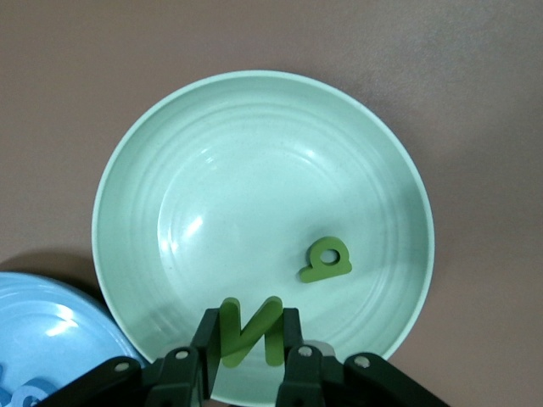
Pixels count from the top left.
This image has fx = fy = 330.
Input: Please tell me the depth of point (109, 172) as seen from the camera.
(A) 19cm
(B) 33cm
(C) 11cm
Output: A
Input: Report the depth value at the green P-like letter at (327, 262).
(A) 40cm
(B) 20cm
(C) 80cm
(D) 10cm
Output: B
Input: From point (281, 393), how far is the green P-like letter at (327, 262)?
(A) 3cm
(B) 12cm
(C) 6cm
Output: B
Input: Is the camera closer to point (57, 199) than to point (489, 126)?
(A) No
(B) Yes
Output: A
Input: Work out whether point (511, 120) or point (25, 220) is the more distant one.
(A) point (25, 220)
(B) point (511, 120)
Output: A
